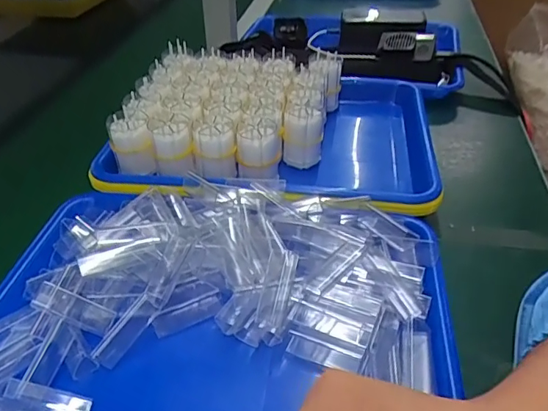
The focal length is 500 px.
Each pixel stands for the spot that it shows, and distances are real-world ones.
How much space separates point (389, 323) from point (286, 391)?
9.1 centimetres

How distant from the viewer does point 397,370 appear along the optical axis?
352 millimetres

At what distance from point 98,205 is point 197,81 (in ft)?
0.580

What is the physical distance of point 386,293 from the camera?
1.152 feet

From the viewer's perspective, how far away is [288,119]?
495 millimetres

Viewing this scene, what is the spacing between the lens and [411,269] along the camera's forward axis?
0.361m

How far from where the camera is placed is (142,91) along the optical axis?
52.8 cm

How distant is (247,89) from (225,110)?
0.180 ft

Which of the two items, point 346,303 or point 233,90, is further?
point 233,90

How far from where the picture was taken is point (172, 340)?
1.196ft

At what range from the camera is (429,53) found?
0.696m

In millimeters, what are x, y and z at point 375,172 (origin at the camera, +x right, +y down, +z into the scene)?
(112, -37, 549)

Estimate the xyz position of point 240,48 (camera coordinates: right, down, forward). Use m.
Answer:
(-0.041, -0.193, 0.614)

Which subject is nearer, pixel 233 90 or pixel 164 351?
pixel 164 351

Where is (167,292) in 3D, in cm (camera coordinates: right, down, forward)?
(-8.1, 6.6, 37.9)

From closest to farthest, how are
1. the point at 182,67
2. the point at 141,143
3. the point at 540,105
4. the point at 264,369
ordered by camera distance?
the point at 264,369 < the point at 141,143 < the point at 182,67 < the point at 540,105

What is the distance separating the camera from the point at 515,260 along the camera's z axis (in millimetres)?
440

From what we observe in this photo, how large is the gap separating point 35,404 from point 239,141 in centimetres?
26.3

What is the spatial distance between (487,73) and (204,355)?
0.570 m

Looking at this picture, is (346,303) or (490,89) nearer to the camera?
(346,303)

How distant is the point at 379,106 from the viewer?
0.635 meters

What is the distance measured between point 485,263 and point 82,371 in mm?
342

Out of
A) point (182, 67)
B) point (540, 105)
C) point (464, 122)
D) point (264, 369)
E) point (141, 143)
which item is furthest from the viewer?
point (540, 105)
